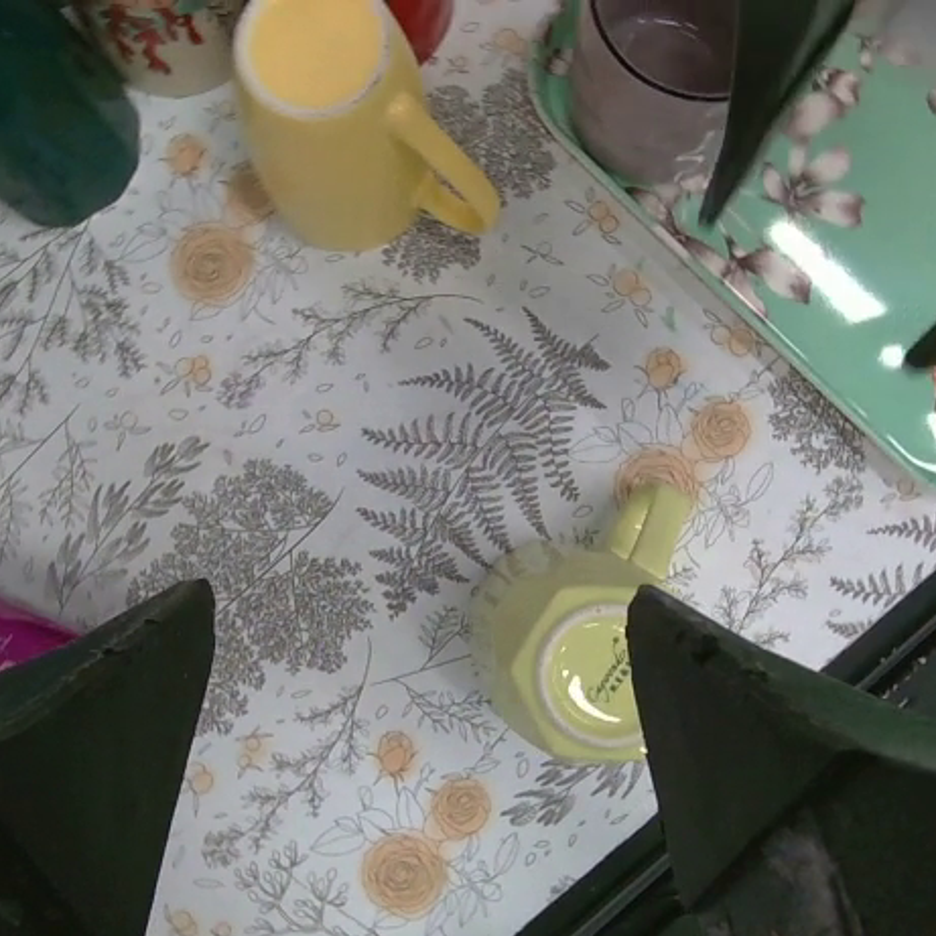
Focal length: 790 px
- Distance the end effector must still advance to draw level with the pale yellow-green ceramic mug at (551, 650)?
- 0.047 m
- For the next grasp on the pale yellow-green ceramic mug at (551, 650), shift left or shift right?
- right
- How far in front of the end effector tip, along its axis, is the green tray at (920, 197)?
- 0.263 m
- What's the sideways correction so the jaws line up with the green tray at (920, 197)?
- right: 0.232 m
